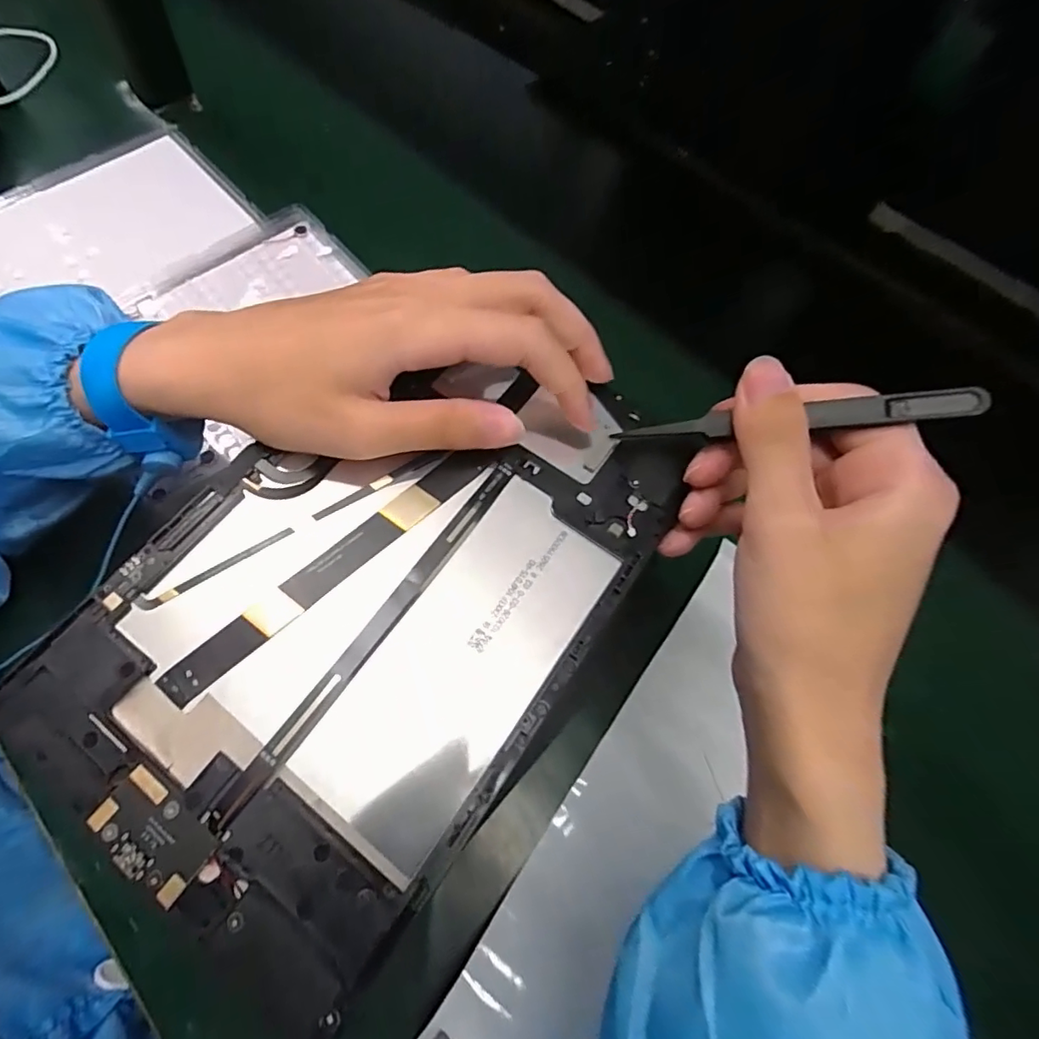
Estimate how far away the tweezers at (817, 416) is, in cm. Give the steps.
Edges: (611, 437), (990, 399)
Actual span across the line of sight ≈ 13.7 cm
Span in pixels = √((990 − 611)² + (437 − 399)²) = 381 px
Focal length ≈ 550 px
Depth = focal length × actual span / span in pixels = 550 × 13.7 / 381 = 19.8 cm
